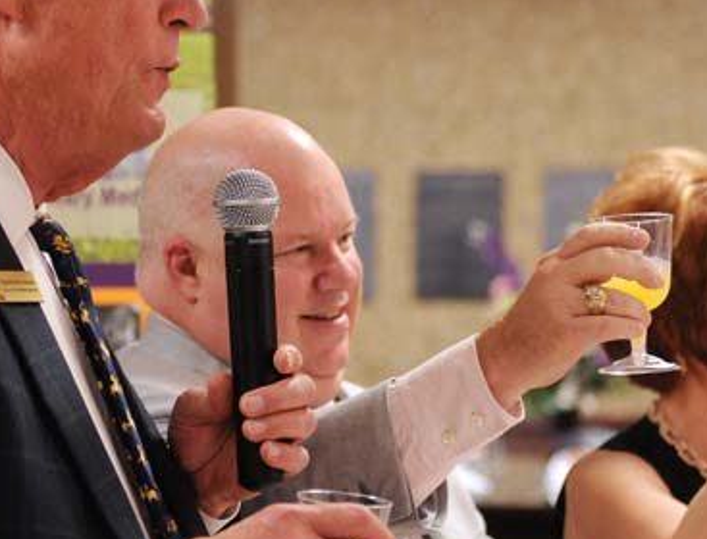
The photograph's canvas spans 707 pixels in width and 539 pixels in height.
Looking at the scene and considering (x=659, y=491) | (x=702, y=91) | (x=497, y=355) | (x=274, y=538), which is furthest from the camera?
(x=702, y=91)

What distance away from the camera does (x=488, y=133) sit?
28.6ft

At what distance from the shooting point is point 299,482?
2.05m

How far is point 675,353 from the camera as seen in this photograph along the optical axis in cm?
260

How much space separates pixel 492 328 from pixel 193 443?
16.3 inches

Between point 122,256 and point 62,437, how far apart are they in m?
1.13

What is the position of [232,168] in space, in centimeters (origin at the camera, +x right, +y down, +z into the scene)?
(-15, -13, 216)

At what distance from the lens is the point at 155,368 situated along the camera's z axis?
2.09 metres

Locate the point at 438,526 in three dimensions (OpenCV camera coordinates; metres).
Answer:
(0.10, 0.30, 2.03)

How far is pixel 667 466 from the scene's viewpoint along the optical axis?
2.52 metres

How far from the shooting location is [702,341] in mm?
2559

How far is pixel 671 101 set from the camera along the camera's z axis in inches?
337

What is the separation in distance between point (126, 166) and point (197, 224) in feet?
1.34

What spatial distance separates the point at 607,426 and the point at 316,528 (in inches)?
274

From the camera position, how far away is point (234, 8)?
8.80 ft

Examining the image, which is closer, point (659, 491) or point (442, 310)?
point (659, 491)

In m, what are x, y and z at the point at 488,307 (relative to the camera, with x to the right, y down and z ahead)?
(0.66, 0.18, 8.63)

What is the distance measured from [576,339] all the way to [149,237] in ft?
2.10

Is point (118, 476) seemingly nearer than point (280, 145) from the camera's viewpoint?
Yes

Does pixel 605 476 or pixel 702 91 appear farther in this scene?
pixel 702 91

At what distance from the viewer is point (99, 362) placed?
1.57 meters

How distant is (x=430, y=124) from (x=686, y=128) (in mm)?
1254

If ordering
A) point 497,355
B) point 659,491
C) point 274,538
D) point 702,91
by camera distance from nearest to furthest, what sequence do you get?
point 274,538, point 497,355, point 659,491, point 702,91
